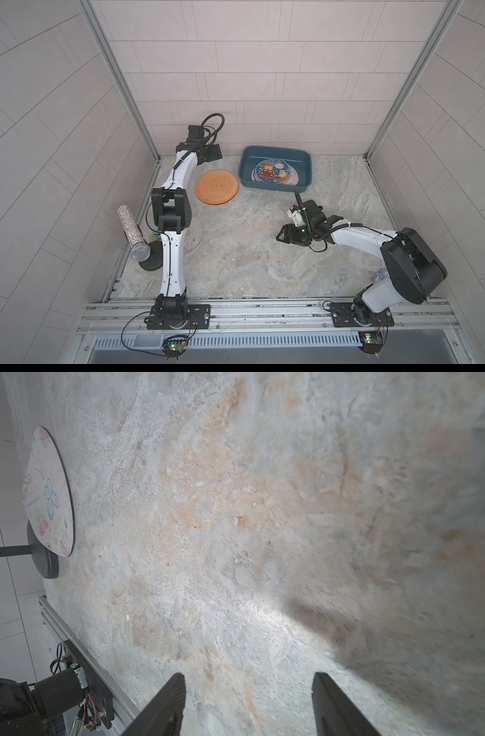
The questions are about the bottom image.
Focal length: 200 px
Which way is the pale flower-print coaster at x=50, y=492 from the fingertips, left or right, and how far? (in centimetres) 32.8 left
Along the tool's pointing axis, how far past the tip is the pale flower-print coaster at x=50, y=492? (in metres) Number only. 0.279
